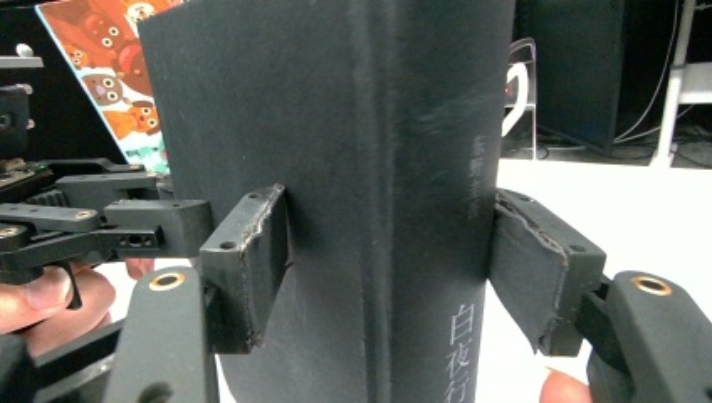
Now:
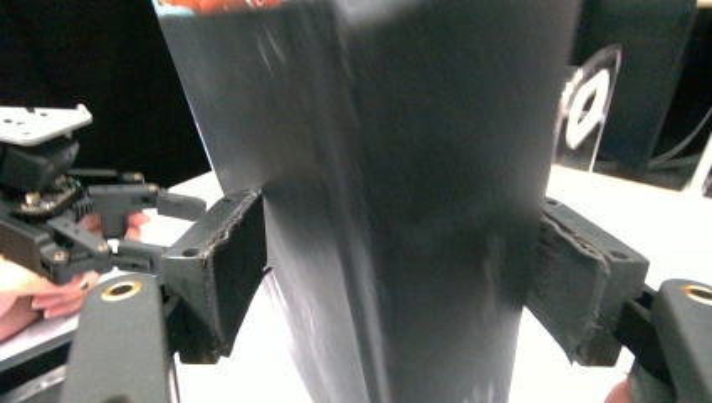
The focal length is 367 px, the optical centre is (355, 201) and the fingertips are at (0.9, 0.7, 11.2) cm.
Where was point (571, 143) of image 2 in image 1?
[504, 131]
